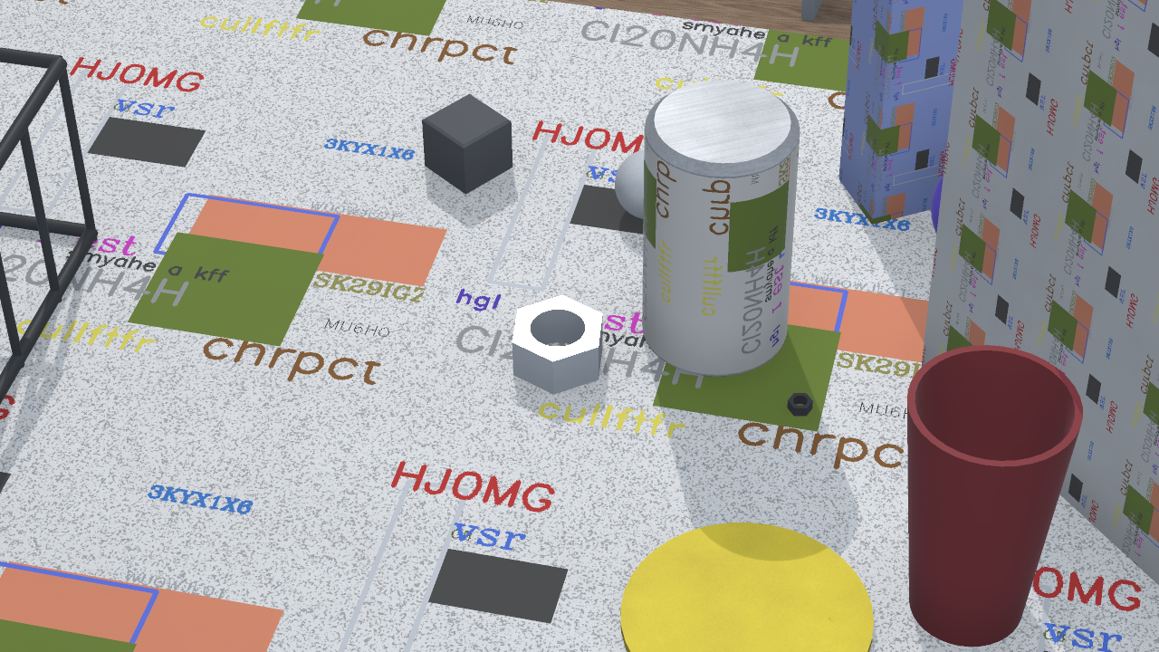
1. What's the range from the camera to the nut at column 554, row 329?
It's 112.2 centimeters away.
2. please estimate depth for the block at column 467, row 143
The depth is 118.8 centimeters.
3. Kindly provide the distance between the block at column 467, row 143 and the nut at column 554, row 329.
Roughly 11.9 centimeters in a straight line.
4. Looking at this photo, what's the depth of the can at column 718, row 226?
Somewhere near 104.7 centimeters.
